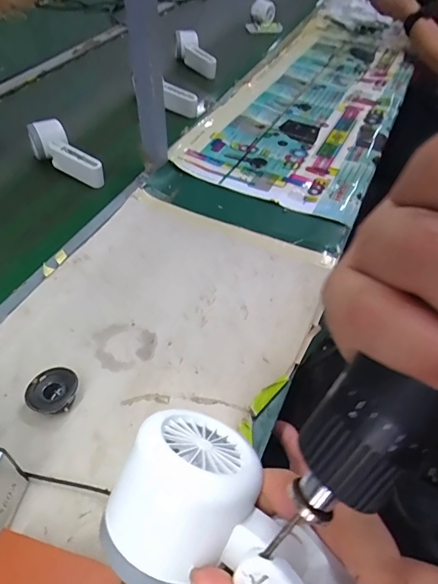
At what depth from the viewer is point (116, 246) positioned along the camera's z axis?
1.868 ft

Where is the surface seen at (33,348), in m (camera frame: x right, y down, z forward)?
(-0.211, 0.064, 0.462)

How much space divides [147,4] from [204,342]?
0.443m

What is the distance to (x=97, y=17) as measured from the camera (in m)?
1.385

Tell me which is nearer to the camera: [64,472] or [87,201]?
[64,472]

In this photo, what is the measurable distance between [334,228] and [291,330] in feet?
0.725

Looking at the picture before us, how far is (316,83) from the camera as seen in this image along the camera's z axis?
1044 mm

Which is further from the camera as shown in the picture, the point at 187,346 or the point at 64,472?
the point at 187,346

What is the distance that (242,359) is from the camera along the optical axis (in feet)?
1.511

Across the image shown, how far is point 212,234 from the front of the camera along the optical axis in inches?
23.61

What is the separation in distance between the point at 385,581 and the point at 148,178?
643mm

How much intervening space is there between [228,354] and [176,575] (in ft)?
1.035

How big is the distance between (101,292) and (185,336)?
0.130 metres

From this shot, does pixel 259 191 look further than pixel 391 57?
No

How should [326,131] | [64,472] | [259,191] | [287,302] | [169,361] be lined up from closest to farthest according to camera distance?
[64,472] → [169,361] → [287,302] → [259,191] → [326,131]

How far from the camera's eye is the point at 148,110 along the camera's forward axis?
0.630 m

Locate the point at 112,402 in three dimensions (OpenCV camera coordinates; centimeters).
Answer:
(-11.0, 11.5, 42.3)

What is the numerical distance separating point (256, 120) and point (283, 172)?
0.210 m

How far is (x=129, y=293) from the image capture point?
52.0cm

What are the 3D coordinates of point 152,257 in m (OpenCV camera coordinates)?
(-0.089, -0.047, 0.551)

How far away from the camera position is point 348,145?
800 millimetres

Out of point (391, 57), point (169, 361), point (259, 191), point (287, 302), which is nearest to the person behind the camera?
point (169, 361)

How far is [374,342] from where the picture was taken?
0.111 m
